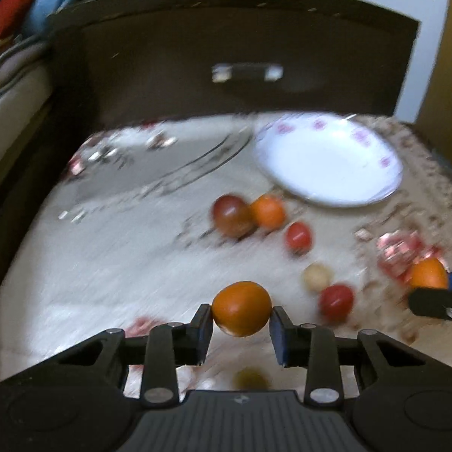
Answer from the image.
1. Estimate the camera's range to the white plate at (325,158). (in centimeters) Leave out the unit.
34.4
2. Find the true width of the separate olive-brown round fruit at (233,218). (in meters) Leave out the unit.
0.036
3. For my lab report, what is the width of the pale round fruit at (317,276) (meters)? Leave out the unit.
0.027
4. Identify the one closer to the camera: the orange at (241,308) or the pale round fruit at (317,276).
orange
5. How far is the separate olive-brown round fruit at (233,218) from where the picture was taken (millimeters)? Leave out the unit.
253
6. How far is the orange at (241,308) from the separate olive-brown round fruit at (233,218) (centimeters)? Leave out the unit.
12.8
